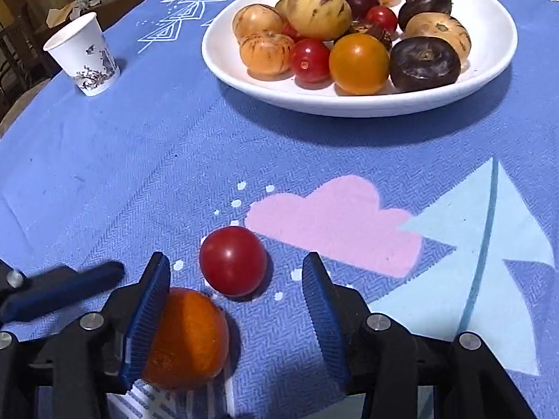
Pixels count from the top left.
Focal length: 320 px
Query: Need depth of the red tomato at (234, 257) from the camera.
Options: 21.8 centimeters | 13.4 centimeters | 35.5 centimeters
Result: 13.4 centimeters
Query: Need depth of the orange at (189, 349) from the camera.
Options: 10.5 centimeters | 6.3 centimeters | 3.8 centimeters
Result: 10.5 centimeters
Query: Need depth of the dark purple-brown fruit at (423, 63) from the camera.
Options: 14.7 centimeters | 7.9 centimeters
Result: 14.7 centimeters
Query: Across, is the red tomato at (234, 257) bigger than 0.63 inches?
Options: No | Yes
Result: Yes
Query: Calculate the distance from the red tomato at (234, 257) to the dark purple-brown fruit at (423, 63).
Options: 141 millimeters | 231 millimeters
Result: 141 millimeters
